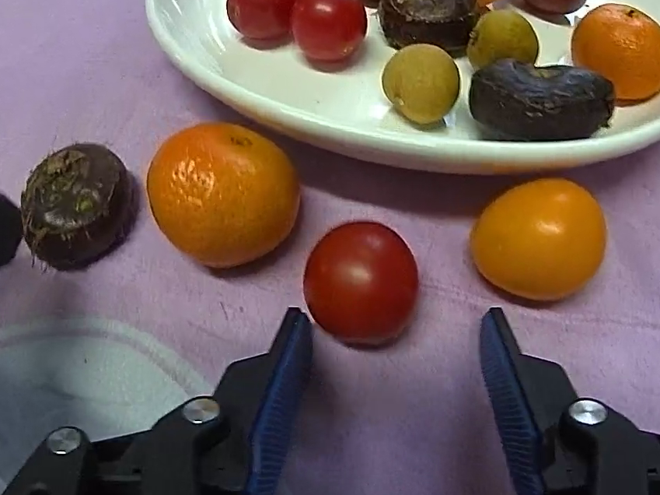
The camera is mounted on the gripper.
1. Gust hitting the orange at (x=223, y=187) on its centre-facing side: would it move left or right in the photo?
left
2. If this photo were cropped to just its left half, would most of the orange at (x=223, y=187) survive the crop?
yes
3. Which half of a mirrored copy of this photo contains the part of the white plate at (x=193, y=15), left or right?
right
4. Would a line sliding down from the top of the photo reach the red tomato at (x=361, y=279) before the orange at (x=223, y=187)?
no
